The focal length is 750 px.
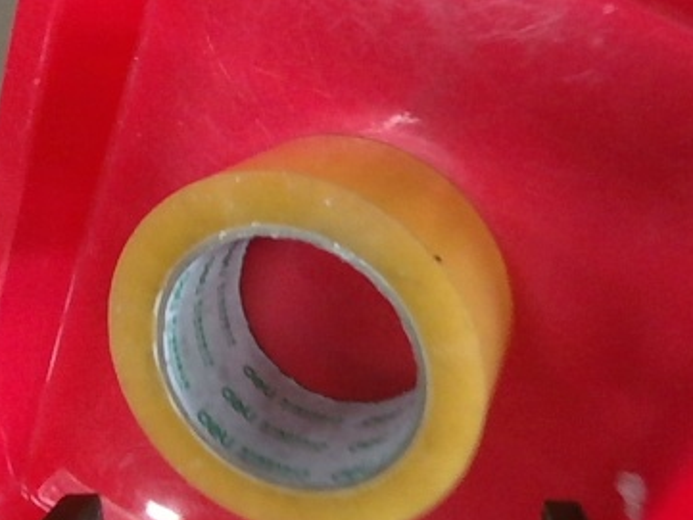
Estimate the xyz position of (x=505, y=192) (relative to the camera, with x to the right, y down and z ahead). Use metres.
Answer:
(0.047, -0.020, 0.217)

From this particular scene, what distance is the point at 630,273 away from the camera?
0.212 metres

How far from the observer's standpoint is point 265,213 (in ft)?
0.623

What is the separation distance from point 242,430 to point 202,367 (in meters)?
0.024

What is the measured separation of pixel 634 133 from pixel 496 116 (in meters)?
0.038

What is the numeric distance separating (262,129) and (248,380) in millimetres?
84

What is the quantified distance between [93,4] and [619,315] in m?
0.181

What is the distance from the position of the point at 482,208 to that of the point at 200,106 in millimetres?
96

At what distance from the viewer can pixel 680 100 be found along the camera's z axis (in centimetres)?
19.2

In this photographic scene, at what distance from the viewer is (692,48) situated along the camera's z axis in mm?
186

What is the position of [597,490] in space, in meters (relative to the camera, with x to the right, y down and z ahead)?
(0.082, 0.075, 0.239)

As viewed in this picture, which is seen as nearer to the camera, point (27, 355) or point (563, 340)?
point (563, 340)

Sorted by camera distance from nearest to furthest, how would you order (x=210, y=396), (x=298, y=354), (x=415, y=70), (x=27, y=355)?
(x=415, y=70) → (x=210, y=396) → (x=298, y=354) → (x=27, y=355)

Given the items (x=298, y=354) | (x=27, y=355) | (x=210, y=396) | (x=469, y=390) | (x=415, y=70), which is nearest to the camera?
(x=469, y=390)

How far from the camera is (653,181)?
20.1cm

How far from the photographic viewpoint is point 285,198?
187 millimetres

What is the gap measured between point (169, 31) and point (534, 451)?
179 millimetres

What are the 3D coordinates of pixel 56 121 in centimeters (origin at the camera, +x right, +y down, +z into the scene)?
(-9.1, -4.4, 23.6)

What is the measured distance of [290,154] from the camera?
0.690 ft

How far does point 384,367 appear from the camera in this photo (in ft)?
0.824

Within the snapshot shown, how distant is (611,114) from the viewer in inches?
7.82

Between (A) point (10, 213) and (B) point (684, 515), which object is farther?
(A) point (10, 213)

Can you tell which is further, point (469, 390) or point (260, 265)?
point (260, 265)
